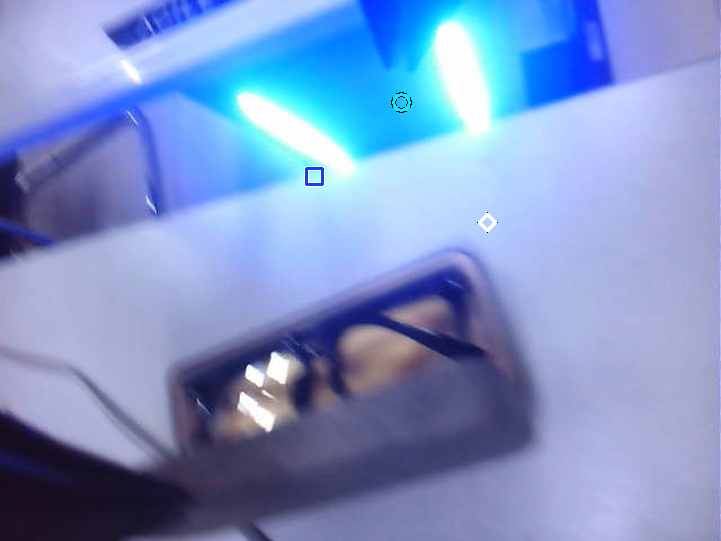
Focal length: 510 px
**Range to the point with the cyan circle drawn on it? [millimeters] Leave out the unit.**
246

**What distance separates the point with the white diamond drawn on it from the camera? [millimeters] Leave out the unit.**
217

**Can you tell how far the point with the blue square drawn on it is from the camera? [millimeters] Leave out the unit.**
259

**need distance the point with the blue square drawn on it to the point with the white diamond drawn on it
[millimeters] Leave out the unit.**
91

